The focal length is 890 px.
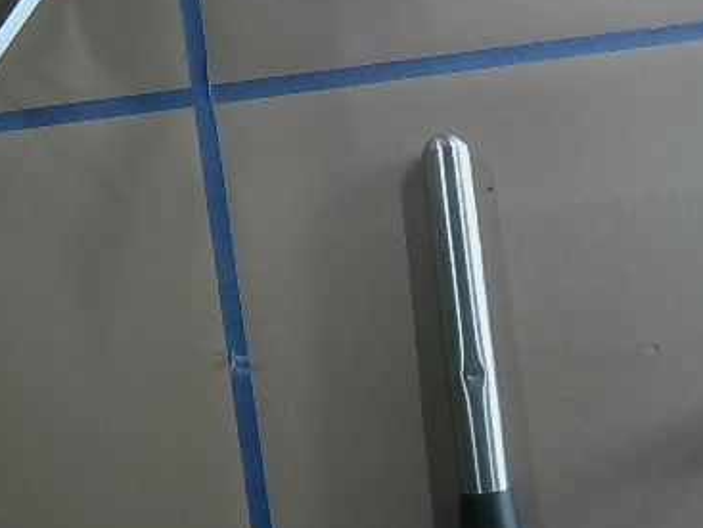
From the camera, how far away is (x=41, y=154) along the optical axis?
0.445m

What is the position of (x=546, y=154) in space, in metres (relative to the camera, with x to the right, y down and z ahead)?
(0.100, -0.056, 0.449)

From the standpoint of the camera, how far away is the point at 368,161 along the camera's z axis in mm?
448

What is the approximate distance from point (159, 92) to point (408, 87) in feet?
0.409

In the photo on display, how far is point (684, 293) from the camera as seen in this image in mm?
445

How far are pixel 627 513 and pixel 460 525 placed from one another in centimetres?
8.6

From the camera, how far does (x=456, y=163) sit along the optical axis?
432 mm

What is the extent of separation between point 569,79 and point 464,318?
0.137 m

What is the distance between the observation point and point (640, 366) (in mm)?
442

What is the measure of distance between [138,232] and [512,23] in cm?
21.6

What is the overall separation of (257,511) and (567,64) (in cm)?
27.3

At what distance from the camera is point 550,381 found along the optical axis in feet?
1.446

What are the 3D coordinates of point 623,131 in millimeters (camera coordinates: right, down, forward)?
(140, -68, 451)

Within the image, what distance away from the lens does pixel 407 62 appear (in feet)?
1.482

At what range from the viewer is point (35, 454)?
1.423 feet

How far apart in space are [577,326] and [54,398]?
25.8 centimetres

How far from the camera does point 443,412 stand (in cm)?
43.9

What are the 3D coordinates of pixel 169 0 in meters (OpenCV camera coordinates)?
(-0.091, -0.133, 0.452)
